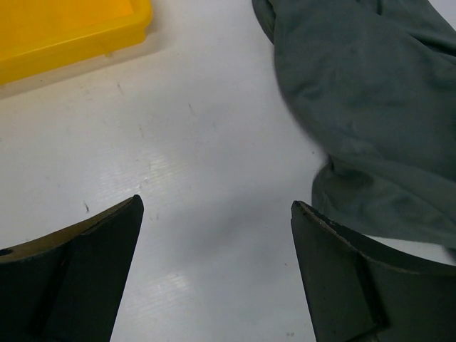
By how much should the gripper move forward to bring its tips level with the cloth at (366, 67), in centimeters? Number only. 26.0
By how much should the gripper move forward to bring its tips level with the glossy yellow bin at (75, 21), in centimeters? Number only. 25.8
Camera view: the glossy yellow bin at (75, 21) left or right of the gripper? left
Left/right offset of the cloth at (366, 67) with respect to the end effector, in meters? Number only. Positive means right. 0.187
